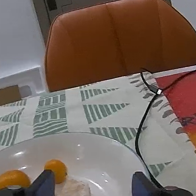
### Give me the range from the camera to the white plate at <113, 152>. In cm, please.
about 24.6 cm

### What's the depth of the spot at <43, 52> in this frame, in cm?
about 171.6 cm

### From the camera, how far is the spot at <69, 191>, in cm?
about 22.9 cm

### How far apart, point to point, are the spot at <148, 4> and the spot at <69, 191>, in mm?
about 711 mm

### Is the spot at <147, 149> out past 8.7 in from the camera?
yes

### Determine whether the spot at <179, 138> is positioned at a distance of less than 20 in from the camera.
yes

